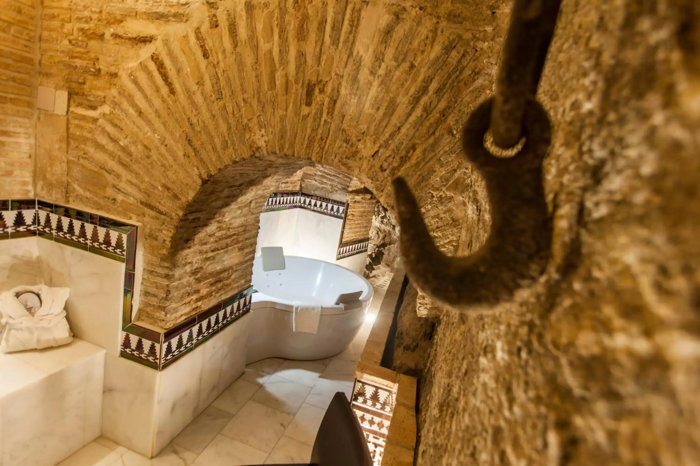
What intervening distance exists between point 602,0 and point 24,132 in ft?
9.82

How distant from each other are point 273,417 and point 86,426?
130 centimetres

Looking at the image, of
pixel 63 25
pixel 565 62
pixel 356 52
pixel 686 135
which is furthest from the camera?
pixel 63 25

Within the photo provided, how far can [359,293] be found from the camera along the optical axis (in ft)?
13.3

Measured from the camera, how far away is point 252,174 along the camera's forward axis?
2111 mm

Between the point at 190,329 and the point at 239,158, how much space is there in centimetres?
143

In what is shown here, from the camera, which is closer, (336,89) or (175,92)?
(336,89)

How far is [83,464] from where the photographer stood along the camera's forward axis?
2.31m

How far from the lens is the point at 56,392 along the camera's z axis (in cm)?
216

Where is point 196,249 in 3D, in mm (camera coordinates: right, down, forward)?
(-1015, 109, 2344)

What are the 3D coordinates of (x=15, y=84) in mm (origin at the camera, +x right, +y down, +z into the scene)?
(-1992, -884, 2107)

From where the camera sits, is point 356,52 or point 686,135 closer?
point 686,135

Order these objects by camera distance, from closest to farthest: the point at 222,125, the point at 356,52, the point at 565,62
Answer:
the point at 565,62
the point at 356,52
the point at 222,125

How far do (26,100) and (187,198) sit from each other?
1.30 meters

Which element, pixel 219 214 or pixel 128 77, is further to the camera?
pixel 219 214

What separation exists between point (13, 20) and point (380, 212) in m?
4.86

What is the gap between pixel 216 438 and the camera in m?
2.67

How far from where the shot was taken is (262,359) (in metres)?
3.69

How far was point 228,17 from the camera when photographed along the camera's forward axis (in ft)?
4.95

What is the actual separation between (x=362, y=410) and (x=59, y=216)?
2278mm

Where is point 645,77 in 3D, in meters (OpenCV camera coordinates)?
(0.22, -0.12, 0.26)

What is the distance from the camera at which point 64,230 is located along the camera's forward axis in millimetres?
2301

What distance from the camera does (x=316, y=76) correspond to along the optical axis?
143 cm
